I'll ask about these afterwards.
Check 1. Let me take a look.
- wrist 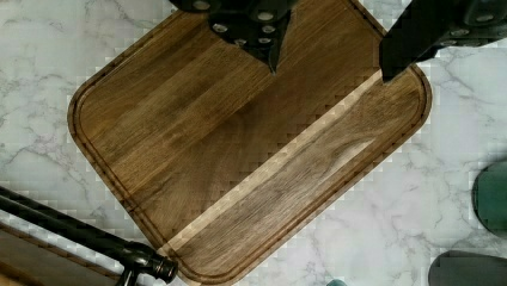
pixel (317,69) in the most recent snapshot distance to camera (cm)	46.9
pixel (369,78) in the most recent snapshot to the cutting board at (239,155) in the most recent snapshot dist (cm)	19.1
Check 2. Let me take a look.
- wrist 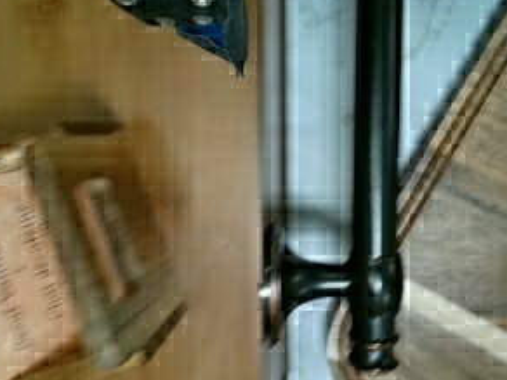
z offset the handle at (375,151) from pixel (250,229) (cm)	3.2
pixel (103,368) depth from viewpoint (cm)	15.5
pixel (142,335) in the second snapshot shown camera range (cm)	17.4
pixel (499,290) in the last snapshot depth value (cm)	30.5
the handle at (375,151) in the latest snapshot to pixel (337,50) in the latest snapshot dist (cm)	9.8
